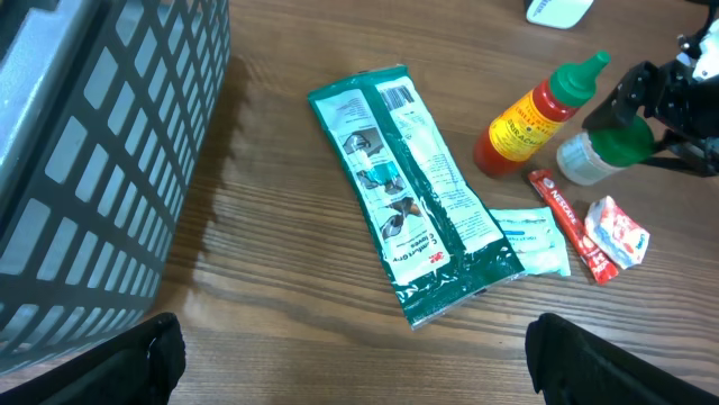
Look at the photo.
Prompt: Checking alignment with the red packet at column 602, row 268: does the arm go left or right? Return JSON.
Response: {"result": "right"}

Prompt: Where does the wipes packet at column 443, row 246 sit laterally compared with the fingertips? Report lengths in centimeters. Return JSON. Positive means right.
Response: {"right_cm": 8.5}

